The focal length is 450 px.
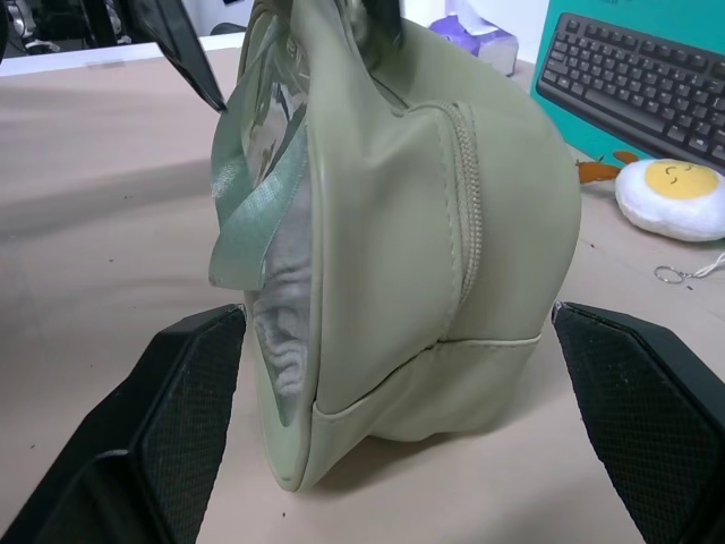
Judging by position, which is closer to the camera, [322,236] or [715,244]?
[322,236]

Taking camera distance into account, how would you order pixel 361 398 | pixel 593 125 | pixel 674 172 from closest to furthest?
1. pixel 361 398
2. pixel 674 172
3. pixel 593 125

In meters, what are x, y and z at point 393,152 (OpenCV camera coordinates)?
(0.011, -0.033, 0.125)

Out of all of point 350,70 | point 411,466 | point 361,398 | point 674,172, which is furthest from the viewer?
point 674,172

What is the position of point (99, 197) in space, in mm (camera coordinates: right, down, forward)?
(-211, -60, 365)

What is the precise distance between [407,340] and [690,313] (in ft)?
0.804

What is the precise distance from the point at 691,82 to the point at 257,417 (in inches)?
15.89

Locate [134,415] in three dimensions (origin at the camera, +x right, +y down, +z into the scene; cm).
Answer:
(-3.0, 2.0, 6.0)

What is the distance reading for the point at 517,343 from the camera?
0.165 m

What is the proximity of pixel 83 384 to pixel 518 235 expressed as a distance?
22.3 cm

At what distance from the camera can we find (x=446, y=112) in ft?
0.412

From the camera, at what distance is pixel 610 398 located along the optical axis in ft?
0.262

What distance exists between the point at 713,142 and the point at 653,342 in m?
0.368

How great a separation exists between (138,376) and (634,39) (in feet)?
1.551

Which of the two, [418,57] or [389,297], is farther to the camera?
[418,57]

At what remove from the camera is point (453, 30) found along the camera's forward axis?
2.048ft

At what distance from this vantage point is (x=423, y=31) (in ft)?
0.512

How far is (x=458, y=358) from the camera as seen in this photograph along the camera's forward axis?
0.162 metres

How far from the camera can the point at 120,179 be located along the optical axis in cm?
38.9

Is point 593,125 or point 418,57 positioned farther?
point 593,125

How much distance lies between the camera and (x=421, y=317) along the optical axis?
13.5 cm

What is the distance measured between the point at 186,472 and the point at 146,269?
262 mm

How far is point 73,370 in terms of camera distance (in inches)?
9.31
